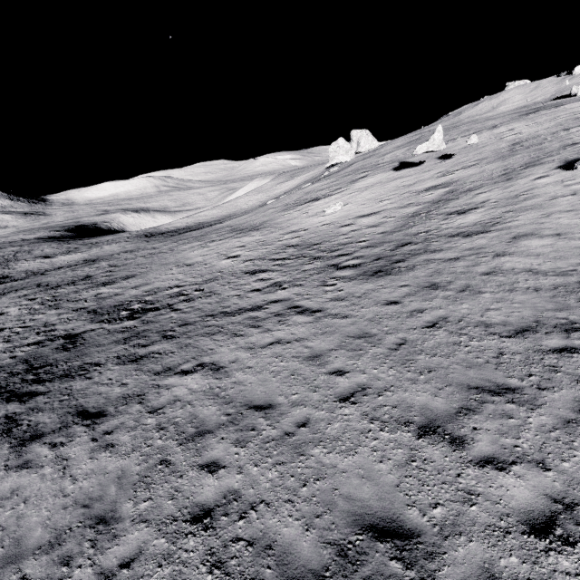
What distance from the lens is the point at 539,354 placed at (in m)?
7.42

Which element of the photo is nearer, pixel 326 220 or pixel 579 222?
pixel 579 222

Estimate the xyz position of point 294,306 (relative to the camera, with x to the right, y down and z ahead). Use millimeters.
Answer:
(189, 776, 13430)

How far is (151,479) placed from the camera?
6.75 m

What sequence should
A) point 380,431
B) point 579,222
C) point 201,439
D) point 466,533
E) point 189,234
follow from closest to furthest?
point 466,533
point 380,431
point 201,439
point 579,222
point 189,234

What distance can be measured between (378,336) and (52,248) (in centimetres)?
8281

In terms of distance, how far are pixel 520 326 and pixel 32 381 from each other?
18389 millimetres

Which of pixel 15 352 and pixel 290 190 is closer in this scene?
pixel 15 352

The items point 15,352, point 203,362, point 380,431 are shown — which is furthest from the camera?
point 15,352

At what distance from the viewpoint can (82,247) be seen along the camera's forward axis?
6384cm

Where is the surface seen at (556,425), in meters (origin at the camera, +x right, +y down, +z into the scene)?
(5.28, 2.68, 5.73)

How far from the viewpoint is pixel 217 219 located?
7262cm

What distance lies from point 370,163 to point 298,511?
159ft

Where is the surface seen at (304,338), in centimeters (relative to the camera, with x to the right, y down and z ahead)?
(52, 181, 1084)

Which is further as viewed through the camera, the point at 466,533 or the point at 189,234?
the point at 189,234

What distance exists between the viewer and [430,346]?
874cm

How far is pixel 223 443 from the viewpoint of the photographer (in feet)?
23.8

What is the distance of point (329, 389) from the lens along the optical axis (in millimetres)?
8148

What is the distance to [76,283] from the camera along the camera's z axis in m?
29.9

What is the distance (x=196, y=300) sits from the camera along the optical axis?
56.9ft

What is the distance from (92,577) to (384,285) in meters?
12.3

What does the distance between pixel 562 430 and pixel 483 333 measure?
3.41m

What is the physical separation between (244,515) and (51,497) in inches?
198
